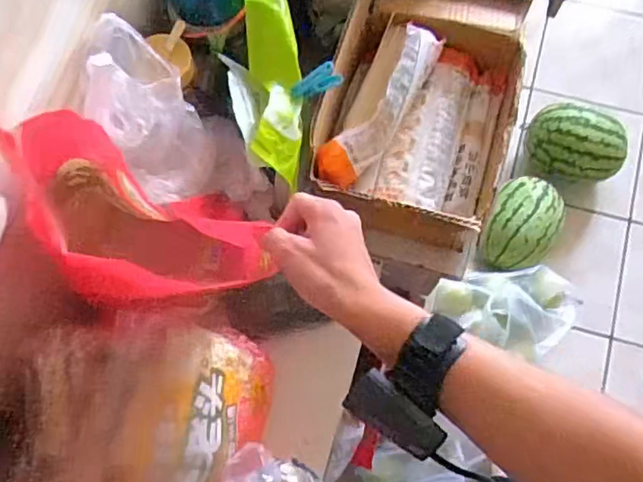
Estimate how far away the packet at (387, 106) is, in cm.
74.5
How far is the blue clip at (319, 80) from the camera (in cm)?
62.1
